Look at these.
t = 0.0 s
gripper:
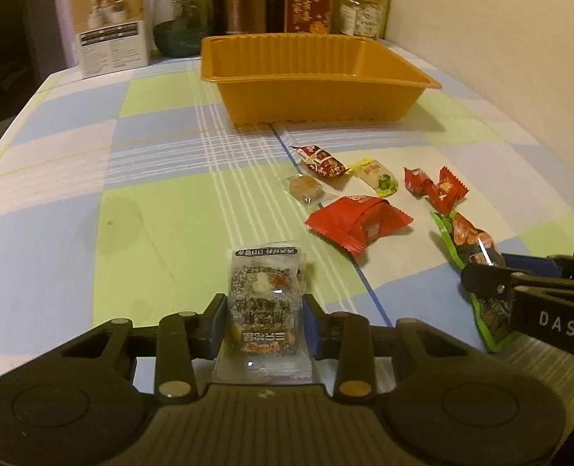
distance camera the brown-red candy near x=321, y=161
Approximately 25.1 centimetres.
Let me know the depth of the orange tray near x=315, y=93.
Approximately 29.0 centimetres.
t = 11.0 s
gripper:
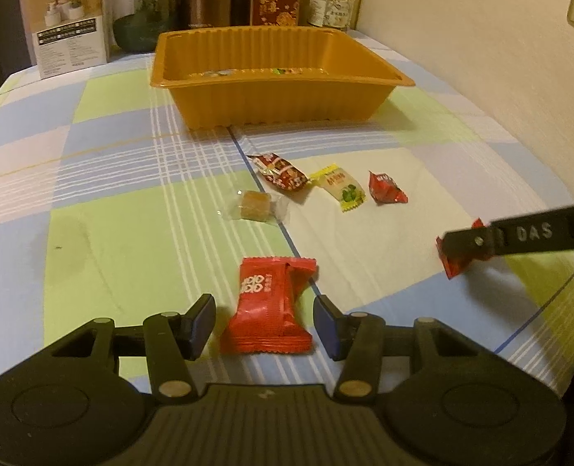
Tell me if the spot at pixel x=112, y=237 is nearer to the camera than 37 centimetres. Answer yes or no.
Yes.
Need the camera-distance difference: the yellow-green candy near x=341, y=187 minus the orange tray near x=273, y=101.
Approximately -4.3 centimetres.
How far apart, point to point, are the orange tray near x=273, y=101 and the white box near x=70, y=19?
Approximately 39.5 centimetres.
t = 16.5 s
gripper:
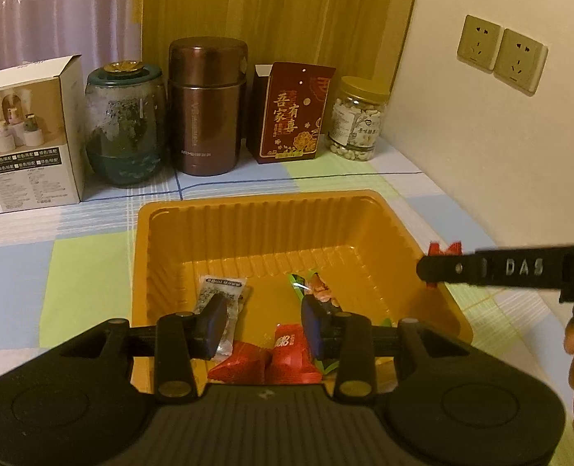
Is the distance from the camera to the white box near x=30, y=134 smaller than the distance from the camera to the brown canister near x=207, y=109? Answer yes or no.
Yes.
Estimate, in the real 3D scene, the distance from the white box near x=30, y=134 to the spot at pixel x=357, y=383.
Approximately 40.0 centimetres.
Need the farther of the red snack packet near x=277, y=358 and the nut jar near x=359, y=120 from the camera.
The nut jar.
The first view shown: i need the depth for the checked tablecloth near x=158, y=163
Approximately 26.3 centimetres.
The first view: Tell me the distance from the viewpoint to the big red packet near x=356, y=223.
Approximately 19.7 centimetres.
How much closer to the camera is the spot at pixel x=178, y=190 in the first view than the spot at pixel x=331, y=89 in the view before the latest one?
3.7 centimetres.
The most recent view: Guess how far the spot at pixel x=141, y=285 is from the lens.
Approximately 21.4 centimetres.
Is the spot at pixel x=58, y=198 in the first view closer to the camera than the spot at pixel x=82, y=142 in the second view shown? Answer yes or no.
Yes.
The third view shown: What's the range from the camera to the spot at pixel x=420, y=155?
Approximately 58.1 centimetres.
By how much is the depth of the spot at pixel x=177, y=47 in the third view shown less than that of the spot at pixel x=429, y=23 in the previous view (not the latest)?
15.7 centimetres.
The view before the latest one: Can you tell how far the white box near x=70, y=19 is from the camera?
Approximately 31.0 centimetres.
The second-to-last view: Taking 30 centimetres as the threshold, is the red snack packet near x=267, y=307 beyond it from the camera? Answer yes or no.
No.
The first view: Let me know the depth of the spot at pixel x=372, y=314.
Approximately 18.0 centimetres.
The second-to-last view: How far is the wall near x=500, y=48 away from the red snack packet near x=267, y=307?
Approximately 56.8 centimetres.
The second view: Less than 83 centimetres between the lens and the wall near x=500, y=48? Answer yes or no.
Yes.
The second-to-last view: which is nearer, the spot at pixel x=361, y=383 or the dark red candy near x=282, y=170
The spot at pixel x=361, y=383.
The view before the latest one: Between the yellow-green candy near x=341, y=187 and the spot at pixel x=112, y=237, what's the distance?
Approximately 17.5 centimetres.
